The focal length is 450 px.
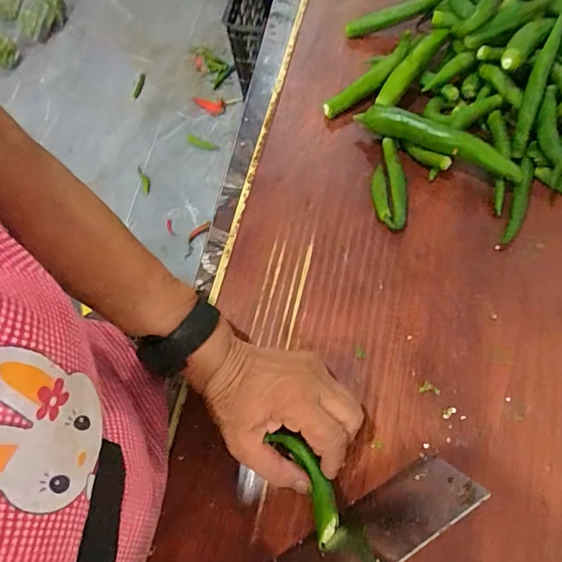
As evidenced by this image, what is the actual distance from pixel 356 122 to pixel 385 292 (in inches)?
7.69

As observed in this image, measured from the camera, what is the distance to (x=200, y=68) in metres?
1.735

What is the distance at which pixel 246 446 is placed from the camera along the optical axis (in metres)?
0.310

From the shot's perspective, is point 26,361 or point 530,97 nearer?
point 26,361

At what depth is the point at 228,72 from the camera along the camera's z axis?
65.57 inches

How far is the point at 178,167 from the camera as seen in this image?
1.576 m

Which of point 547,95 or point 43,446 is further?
point 547,95

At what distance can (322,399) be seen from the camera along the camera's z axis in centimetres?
30.8

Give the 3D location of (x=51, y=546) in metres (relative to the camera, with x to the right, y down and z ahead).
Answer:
(-0.102, 0.119, 0.195)

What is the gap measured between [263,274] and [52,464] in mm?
251

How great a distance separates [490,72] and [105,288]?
1.405ft

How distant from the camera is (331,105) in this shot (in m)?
0.506

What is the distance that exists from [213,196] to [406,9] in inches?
36.60

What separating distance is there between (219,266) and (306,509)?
234mm

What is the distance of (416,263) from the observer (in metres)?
0.419

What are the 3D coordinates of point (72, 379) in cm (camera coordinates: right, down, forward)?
(-9.8, 4.8, 21.6)

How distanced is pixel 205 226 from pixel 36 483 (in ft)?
3.931

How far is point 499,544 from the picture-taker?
0.297m

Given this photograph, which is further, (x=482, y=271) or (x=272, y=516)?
(x=482, y=271)

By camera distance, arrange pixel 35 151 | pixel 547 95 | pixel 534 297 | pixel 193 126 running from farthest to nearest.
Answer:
pixel 193 126
pixel 547 95
pixel 534 297
pixel 35 151

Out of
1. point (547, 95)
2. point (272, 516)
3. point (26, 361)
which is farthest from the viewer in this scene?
point (547, 95)

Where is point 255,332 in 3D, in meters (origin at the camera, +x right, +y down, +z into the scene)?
(-0.021, 0.047, 0.390)

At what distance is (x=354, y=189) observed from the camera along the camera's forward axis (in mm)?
467
